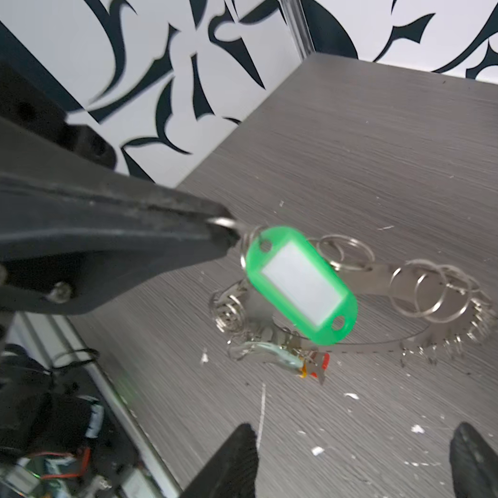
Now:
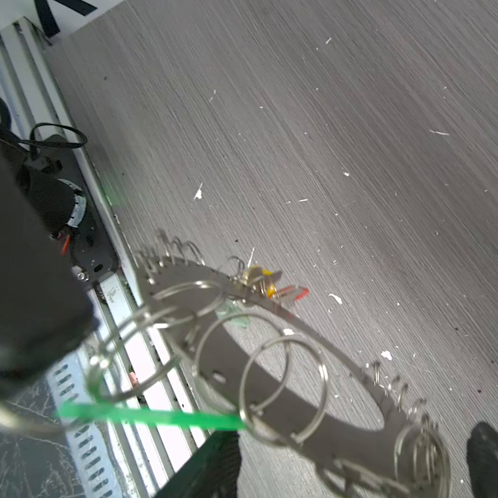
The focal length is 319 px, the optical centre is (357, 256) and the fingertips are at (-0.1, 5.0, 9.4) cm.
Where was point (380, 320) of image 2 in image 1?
[398, 398]
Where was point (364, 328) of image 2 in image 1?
[387, 412]
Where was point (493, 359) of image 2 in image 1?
out of view
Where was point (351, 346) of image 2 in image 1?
[381, 436]
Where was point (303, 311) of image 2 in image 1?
[325, 422]
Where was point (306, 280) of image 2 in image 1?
[319, 391]
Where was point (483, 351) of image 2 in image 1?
out of view
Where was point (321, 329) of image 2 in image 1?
[347, 432]
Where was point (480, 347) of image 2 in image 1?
[497, 381]
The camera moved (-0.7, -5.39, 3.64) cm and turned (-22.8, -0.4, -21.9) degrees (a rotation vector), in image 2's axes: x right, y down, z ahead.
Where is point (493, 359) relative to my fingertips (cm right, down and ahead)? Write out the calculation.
Match in image 1: out of view, so can't triangulate
Depth by eye ≈ 31.4 cm
Right of the camera ≈ 13.4 cm
Down from the camera ≈ 9.5 cm
Offset = (right, down, depth) − fingertips = (13.4, 9.5, 31.4) − (-0.1, 5.0, 9.4) = (13.5, 4.5, 22.0) cm
Between the fingers? no
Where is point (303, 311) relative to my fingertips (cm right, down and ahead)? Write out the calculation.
Match in image 1: (325, 422)
Lens distortion: small, but non-square pixels can throw off triangulation
Depth by eye ≈ 34.0 cm
Right of the camera ≈ -5.7 cm
Down from the camera ≈ 5.5 cm
Offset = (right, down, depth) − fingertips = (-5.7, 5.5, 34.0) − (-0.1, 5.0, 9.4) = (-5.6, 0.5, 24.6) cm
Between the fingers? no
